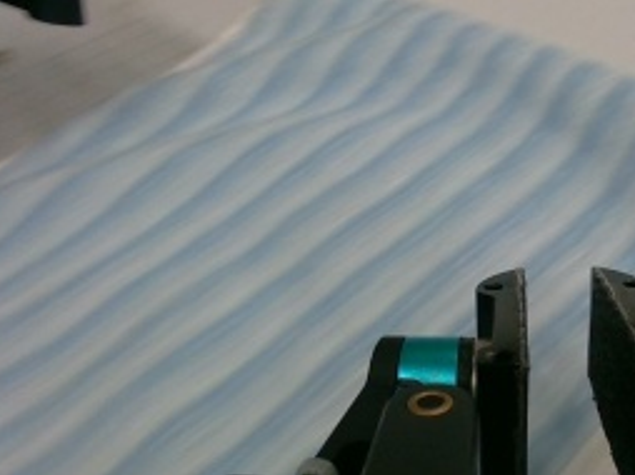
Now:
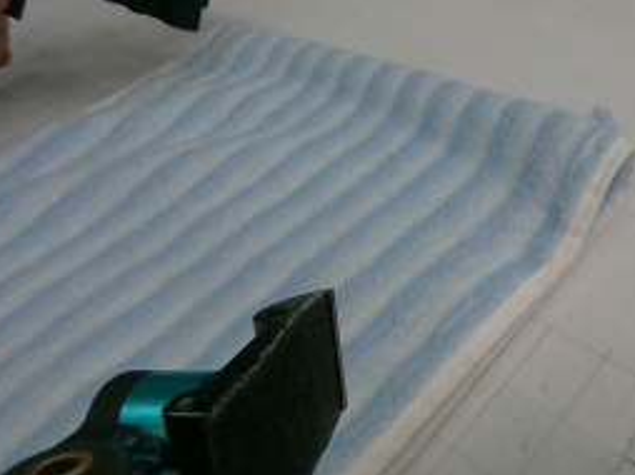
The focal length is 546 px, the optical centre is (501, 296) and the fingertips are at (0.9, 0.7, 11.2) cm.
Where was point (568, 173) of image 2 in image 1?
out of view
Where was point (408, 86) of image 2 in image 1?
[536, 62]
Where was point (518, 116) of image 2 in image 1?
out of view
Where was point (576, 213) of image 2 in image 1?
out of view
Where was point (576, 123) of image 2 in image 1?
out of view
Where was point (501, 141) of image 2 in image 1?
out of view
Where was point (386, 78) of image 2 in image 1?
[509, 51]
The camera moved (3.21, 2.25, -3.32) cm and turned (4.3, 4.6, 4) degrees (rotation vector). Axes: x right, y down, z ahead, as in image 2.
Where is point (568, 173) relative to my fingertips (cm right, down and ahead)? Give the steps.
Same point in image 1: out of view, so can't triangulate
Depth by eye ≈ 20.3 cm
Right of the camera = (x − centre x) × depth ÷ focal length = (568 − 501) × 20.3 ÷ 546 = 2.5 cm
Down from the camera = (y − centre y) × depth ÷ focal length = (173 − 296) × 20.3 ÷ 546 = -4.6 cm
From the fingertips = (right, down, depth) − fingertips = (2.5, -4.6, 20.3) − (0.9, 0.7, 11.2) = (1.6, -5.3, 9.1) cm
Between the fingers? no
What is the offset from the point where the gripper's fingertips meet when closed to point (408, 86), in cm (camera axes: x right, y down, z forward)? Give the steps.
Same point in image 1: (536, 62)
Lens distortion: small
With the camera's turn undone = (536, 62) rotated by (-4.3, -4.6, -4) degrees = (477, 109)
Parallax in x = 477 − 408 = 69 px
Pixels from centre = 477 − 501 = -24 px
Depth = (focal length × move right − pixels from centre × move ahead) ÷ parallax = (546 × 3.21 − (-24) × (-3.32)) ÷ 69 = (1752.66 − 79.68) ÷ 69 = 1672.98 ÷ 69 = 24.2 cm
Right of the camera = (x − centre x) × depth ÷ focal length = (408 − 501) × 24.2 ÷ 546 = -4.1 cm
Down from the camera = (y − centre y) × depth ÷ focal length = (86 − 296) × 24.2 ÷ 546 = -9.3 cm
From the fingertips = (right, down, depth) − fingertips = (-4.1, -9.3, 24.2) − (0.9, 0.7, 11.2) = (-5.0, -10.0, 13.0) cm
Between the fingers? no
